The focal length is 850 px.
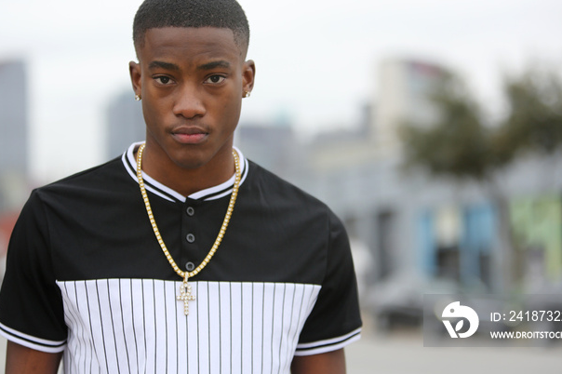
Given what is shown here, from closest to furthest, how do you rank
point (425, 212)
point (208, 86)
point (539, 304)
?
point (208, 86)
point (539, 304)
point (425, 212)

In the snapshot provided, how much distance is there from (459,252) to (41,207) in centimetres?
2997

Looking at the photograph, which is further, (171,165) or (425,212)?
(425,212)

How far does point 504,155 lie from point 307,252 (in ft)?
66.8

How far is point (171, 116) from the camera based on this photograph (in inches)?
79.1

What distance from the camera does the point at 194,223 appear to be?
2.18m

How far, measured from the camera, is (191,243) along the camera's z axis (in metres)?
2.14

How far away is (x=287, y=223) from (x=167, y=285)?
0.37 metres

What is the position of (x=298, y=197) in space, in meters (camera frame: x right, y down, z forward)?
(0.05, 0.03, 2.33)

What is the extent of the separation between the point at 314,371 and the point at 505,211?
69.8ft

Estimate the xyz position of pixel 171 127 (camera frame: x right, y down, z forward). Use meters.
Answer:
(-0.26, -0.14, 2.02)

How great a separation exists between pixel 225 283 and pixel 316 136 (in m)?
55.4

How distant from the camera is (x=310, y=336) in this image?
2.26m

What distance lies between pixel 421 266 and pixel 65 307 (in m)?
32.0

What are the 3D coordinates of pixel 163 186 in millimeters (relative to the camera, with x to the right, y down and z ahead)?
(-303, -1, 2182)

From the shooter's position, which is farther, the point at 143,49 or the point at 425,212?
the point at 425,212

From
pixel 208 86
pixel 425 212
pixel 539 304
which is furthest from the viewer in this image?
pixel 425 212

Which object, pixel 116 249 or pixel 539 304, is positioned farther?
pixel 539 304

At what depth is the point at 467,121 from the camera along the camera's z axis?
2172 cm

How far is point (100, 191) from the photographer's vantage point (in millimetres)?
2171

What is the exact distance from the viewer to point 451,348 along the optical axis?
1698 centimetres

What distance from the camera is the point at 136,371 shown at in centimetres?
205

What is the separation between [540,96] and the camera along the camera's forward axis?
20731mm
